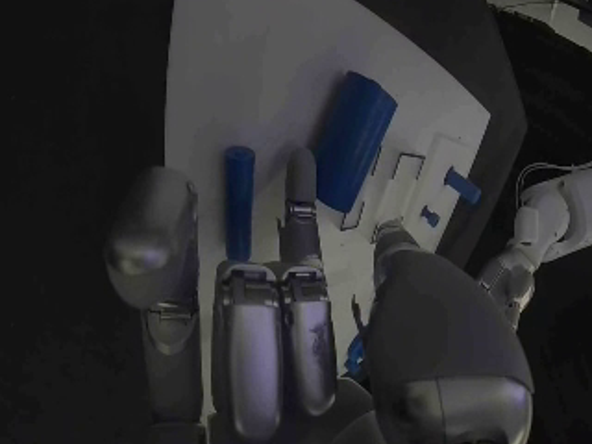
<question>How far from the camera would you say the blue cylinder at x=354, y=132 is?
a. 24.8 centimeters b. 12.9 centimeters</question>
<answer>b. 12.9 centimeters</answer>
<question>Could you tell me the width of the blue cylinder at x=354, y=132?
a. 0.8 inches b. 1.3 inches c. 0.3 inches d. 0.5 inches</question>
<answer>b. 1.3 inches</answer>
